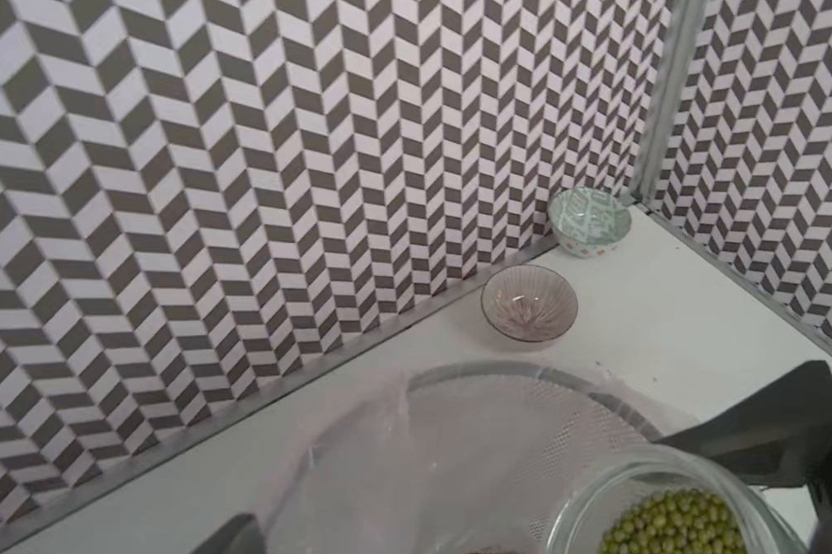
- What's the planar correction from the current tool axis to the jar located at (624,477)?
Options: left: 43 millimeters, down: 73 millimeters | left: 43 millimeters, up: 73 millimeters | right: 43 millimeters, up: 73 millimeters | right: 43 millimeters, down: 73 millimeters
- right: 43 millimeters, down: 73 millimeters
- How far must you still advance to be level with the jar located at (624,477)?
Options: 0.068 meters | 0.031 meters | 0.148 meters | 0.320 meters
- 0.068 meters
